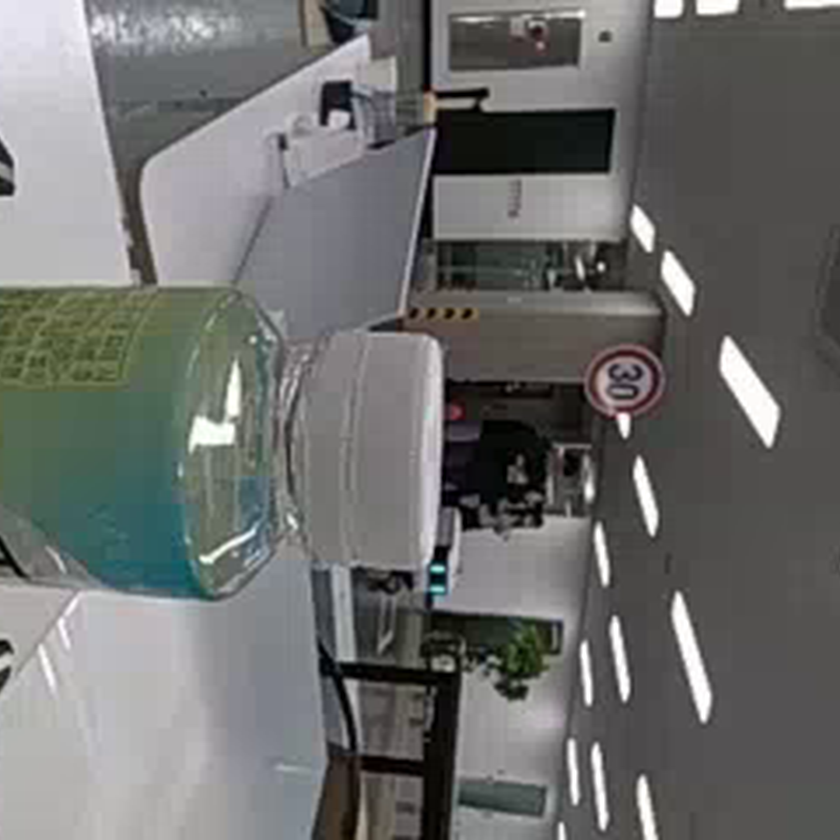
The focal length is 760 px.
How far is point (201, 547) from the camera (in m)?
0.120
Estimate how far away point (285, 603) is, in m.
0.466
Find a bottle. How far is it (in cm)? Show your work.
Location: (29, 435)
Endpoints: (78, 585), (81, 291)
Span in pixels = √((81 − 78)² + (585 − 291)²) = 294 px
Physical span ≈ 4.9 cm
Distance from the camera = focal length × physical span / span in pixels = 760 × 4.9 / 294 = 12.7 cm
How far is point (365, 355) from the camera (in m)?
0.133
